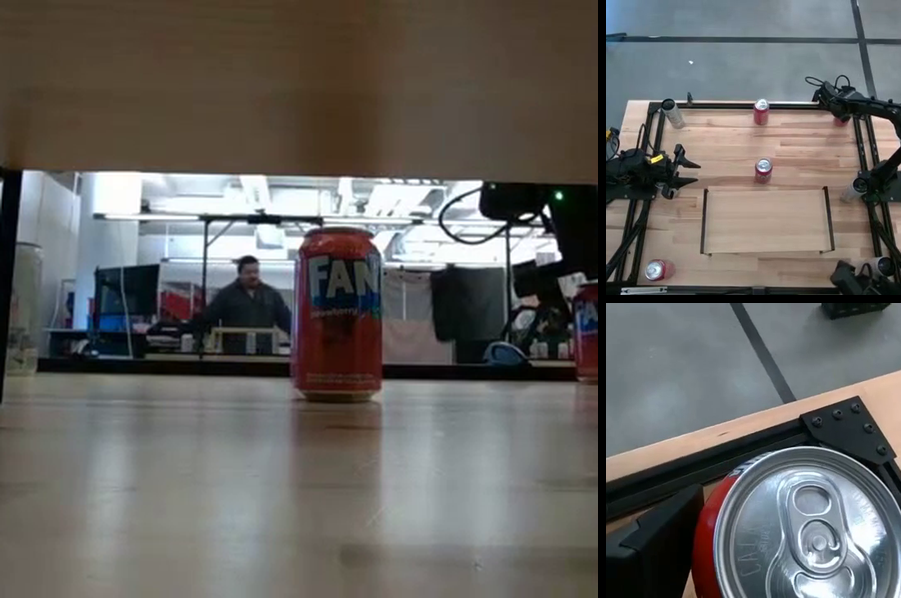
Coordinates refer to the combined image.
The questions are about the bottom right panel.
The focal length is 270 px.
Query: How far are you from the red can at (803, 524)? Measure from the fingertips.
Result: 41 mm.
